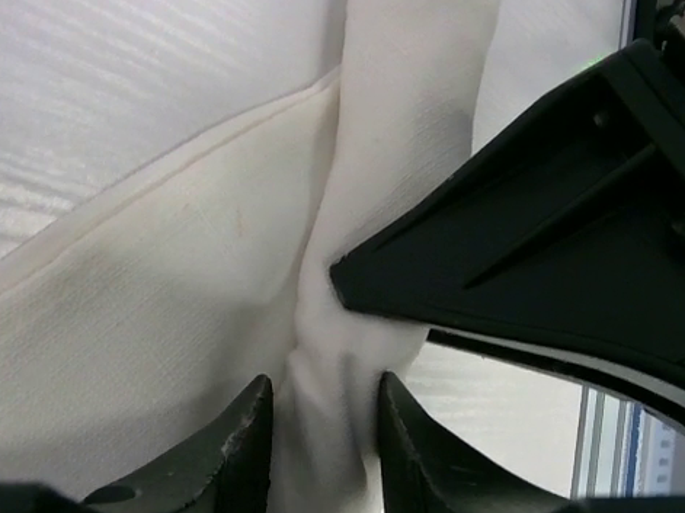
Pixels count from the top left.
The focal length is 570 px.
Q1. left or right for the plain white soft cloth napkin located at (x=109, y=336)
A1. left

